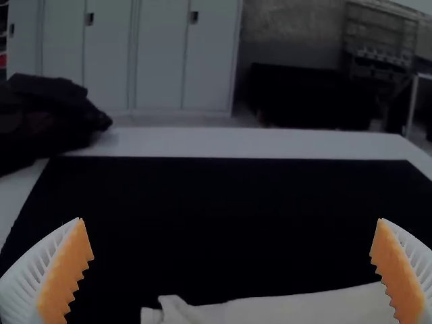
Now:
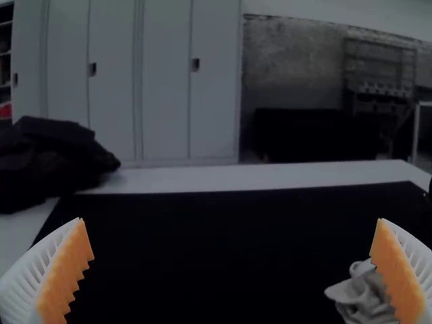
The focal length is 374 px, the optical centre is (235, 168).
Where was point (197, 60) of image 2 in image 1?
[195, 13]
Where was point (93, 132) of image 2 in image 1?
[86, 90]
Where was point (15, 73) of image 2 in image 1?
[12, 24]
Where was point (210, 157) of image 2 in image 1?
[203, 109]
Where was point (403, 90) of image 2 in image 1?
[403, 59]
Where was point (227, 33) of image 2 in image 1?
out of view
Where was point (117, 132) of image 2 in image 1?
[111, 81]
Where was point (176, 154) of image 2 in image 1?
[169, 105]
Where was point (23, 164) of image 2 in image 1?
[12, 126]
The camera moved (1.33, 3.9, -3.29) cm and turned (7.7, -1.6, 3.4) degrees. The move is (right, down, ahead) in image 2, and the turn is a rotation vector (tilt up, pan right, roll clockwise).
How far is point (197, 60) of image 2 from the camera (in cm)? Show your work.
Match in image 1: (195, 13)
Lens distortion: too large to triangulate
Depth by eye ~ 333.0 cm
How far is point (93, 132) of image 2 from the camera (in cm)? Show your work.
Match in image 1: (86, 90)
Lens distortion: too large to triangulate
Depth by eye ~ 100.3 cm
